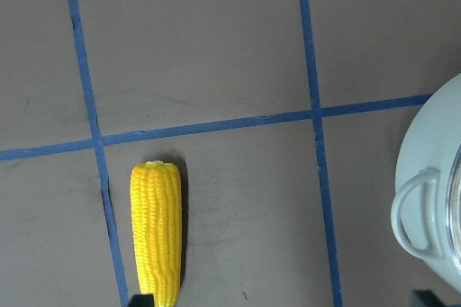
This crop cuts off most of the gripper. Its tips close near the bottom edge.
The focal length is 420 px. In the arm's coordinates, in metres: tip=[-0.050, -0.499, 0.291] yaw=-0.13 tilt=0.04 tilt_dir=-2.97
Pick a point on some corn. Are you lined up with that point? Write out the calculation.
Corn: at (155, 180)
Going straight down, the gripper lands at: (267, 173)
Gap right in the image ≈ -0.113 m
Gap up in the image ≈ 0.000 m
Image right, in the arm's axes = (cos(yaw), sin(yaw)) = (cos(-0.13), sin(-0.13)) = (0.992, -0.130)
Image up, in the arm's axes = (-sin(yaw), cos(yaw)) = (0.130, 0.992)
Move = gap right × image right + gap up × image up = -0.113 × (0.992, -0.130) + 0.000 × (0.130, 0.992) = (-0.112, 0.015) m
Target = tip + move = (-0.050, -0.499) + (-0.112, 0.015) = (-0.162, -0.484) m
Distance to move = √((-0.112)² + 0.015²) = 0.113 m
Lined up (within 0.02 m)? 0.113 ≥ 0.02, so no
